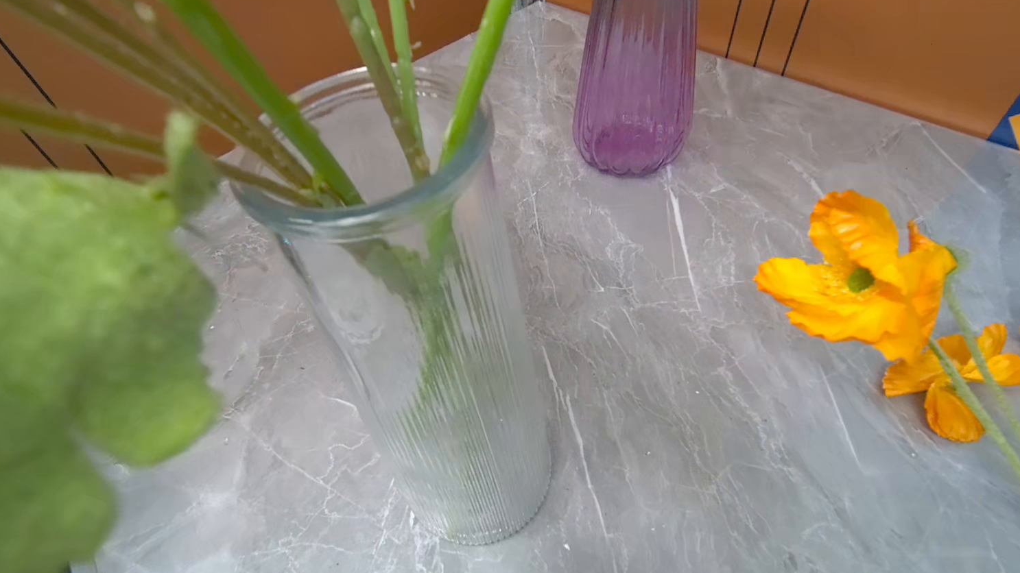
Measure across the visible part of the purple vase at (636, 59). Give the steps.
Physical size ≈ 9.0 cm
Endpoints: (583, 54), (695, 65)
Size in pixels = √((695 - 583)² + (65 - 54)²) = 113 px
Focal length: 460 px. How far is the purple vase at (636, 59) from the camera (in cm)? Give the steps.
Distance from the camera = focal length · physical size / size in pixels = 460 · 9.0 / 113 = 36.6 cm
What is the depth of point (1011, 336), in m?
0.29
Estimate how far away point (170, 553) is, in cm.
26.5
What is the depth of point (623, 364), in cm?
30.9
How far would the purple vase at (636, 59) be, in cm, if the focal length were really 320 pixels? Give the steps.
Distance from the camera = focal length · physical size / size in pixels = 320 · 9.0 / 113 = 25.5 cm
